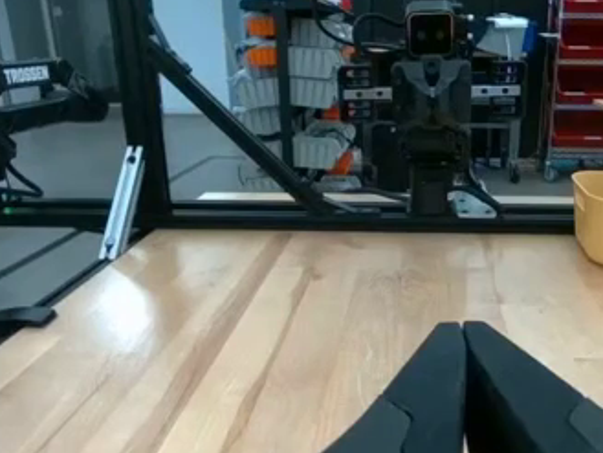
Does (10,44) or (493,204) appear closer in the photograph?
(493,204)

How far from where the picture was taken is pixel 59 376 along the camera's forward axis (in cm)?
46.4

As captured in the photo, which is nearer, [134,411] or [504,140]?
[134,411]

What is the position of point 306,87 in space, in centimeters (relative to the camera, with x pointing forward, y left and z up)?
(272.2, -3.6, 62.8)

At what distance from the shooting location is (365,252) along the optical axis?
68.0cm

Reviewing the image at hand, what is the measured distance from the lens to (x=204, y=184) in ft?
13.822

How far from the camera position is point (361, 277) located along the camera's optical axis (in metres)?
0.610

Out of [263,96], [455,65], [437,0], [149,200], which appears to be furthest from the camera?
[263,96]

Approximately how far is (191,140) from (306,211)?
15.670 feet

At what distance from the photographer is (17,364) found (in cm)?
48.7

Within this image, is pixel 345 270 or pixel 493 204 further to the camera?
pixel 493 204

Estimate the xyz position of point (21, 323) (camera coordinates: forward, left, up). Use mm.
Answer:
(549, 236, -84)

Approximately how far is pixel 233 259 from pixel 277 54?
2.161m

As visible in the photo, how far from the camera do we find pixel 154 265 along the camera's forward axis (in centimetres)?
67.9

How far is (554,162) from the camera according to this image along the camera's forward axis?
13.832 feet

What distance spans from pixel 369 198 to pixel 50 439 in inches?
22.43

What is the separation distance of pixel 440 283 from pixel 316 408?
0.765ft

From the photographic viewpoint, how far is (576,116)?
4.091 metres

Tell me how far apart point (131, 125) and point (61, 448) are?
46.5cm

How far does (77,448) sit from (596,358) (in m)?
0.364

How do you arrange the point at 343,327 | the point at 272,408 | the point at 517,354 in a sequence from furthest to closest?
1. the point at 343,327
2. the point at 272,408
3. the point at 517,354

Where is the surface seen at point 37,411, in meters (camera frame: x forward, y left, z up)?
(0.422, 0.172, -0.123)

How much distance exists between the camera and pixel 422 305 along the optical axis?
538 mm
